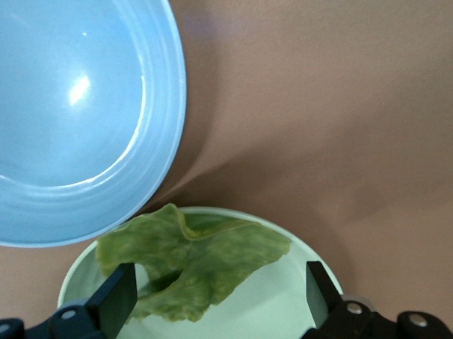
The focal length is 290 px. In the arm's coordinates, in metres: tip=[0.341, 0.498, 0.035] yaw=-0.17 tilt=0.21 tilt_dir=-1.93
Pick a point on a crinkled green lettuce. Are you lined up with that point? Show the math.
Crinkled green lettuce: pixel (194, 268)
Going straight down, the gripper lands at: (224, 248)
Gap right in the picture ≈ -0.020 m
Gap up in the picture ≈ -0.016 m
Picture right, in the arm's axes = (cos(yaw), sin(yaw)) = (cos(-0.17), sin(-0.17)) = (0.986, -0.169)
Picture up, in the arm's axes = (-sin(yaw), cos(yaw)) = (0.169, 0.986)
Move = gap right × picture right + gap up × picture up = -0.020 × (0.986, -0.169) + (-0.016) × (0.169, 0.986) = (-0.022, -0.012) m
New position = tip + move = (0.341, 0.498) + (-0.022, -0.012) = (0.319, 0.486) m
Length of the move = √((-0.022)² + (-0.012)²) = 0.025 m
Lined up (within 0.02 m)? 0.025 ≥ 0.02, so no
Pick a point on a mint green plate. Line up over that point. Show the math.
Mint green plate: pixel (276, 310)
Going straight down, the gripper lands at: (224, 248)
Gap right in the picture ≈ 0.036 m
Gap up in the picture ≈ -0.067 m
Picture right, in the arm's axes = (cos(yaw), sin(yaw)) = (cos(-0.17), sin(-0.17)) = (0.986, -0.169)
Picture up, in the arm's axes = (-sin(yaw), cos(yaw)) = (0.169, 0.986)
Move = gap right × picture right + gap up × picture up = 0.036 × (0.986, -0.169) + (-0.067) × (0.169, 0.986) = (0.024, -0.072) m
New position = tip + move = (0.341, 0.498) + (0.024, -0.072) = (0.365, 0.426) m
Length of the move = √(0.024² + (-0.072)²) = 0.076 m
Already lined up (within 0.02 m)? 0.076 ≥ 0.02, so no
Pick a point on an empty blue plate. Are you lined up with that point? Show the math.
Empty blue plate: pixel (67, 107)
Going straight down, the gripper lands at: (224, 248)
Gap right in the picture ≈ -0.093 m
Gap up in the picture ≈ 0.086 m
Picture right, in the arm's axes = (cos(yaw), sin(yaw)) = (cos(-0.17), sin(-0.17)) = (0.986, -0.169)
Picture up, in the arm's axes = (-sin(yaw), cos(yaw)) = (0.169, 0.986)
Move = gap right × picture right + gap up × picture up = -0.093 × (0.986, -0.169) + 0.086 × (0.169, 0.986) = (-0.077, 0.101) m
New position = tip + move = (0.341, 0.498) + (-0.077, 0.101) = (0.264, 0.599) m
Length of the move = √((-0.077)² + 0.101²) = 0.127 m
Lined up (within 0.02 m)? 0.127 ≥ 0.02, so no
